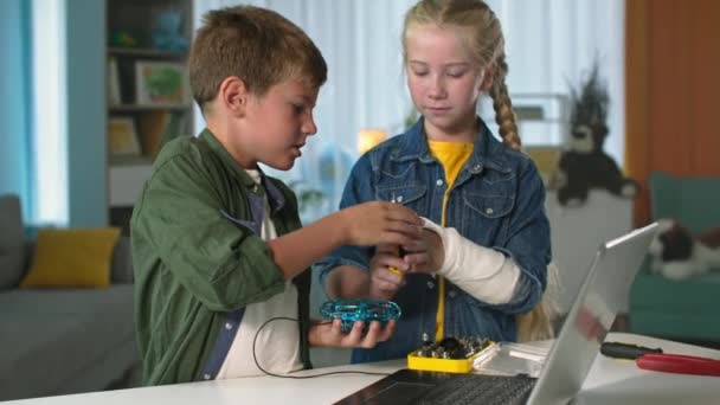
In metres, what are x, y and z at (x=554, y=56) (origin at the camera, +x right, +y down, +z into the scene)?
(1.06, -0.80, 5.88)

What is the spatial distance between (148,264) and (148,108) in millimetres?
4558

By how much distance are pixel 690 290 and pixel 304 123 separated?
3.72 m

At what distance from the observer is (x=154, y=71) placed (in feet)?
19.2

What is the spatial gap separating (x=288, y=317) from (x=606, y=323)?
0.45 meters

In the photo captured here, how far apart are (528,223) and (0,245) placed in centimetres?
355

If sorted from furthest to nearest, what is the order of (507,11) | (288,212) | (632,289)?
(507,11) > (632,289) > (288,212)

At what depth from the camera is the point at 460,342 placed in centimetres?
151

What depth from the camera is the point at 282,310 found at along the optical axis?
1.52m

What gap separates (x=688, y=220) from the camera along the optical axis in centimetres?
542

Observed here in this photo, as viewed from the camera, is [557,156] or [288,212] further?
[557,156]

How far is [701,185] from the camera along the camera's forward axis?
5.48m

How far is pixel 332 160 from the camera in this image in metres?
6.12

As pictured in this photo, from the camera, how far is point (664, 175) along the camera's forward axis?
5559 millimetres

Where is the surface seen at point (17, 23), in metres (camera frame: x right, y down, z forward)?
(-1.75, -0.91, 5.50)

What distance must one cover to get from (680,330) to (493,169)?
335 centimetres

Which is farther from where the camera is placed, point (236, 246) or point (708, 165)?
point (708, 165)

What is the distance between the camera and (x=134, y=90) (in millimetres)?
5891

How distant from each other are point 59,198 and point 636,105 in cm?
310

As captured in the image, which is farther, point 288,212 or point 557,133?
point 557,133

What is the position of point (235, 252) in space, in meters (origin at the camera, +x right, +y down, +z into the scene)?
(-0.15, 0.06, 1.33)

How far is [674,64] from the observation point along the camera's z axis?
18.9 ft

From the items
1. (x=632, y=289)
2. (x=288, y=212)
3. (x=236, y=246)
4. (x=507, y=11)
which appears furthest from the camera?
(x=507, y=11)
